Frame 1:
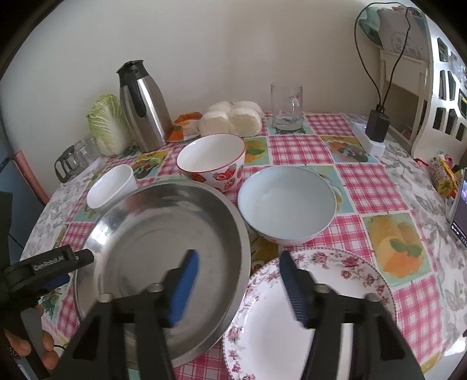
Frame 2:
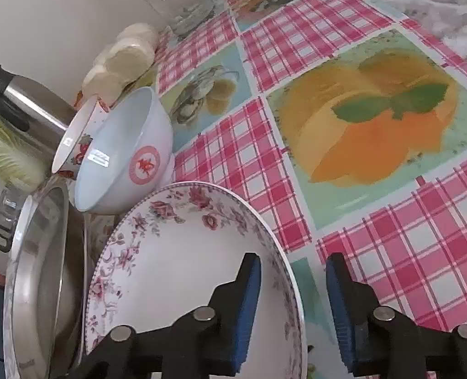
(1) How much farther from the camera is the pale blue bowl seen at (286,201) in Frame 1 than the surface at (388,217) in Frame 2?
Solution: 113 mm
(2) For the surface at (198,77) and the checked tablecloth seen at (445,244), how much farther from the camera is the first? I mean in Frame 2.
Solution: around 196 mm
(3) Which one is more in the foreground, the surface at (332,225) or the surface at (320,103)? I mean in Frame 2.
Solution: the surface at (332,225)
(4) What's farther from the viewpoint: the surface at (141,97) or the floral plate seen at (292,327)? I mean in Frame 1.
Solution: the surface at (141,97)
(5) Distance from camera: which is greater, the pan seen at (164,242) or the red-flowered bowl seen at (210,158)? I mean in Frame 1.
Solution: the red-flowered bowl
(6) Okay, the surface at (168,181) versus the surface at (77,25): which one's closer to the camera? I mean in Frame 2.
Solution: the surface at (168,181)
